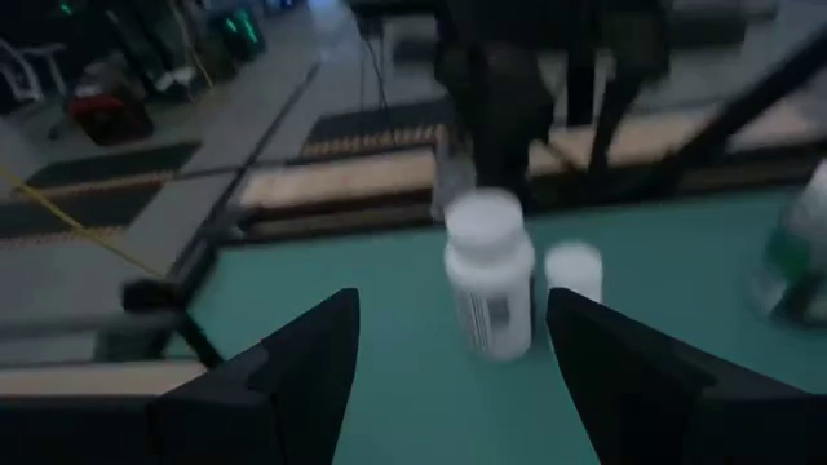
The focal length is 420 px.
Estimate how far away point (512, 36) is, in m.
0.250
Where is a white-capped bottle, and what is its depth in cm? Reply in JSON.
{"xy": [489, 249], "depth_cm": 27.1}
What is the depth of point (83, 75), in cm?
348.3
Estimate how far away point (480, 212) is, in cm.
28.5
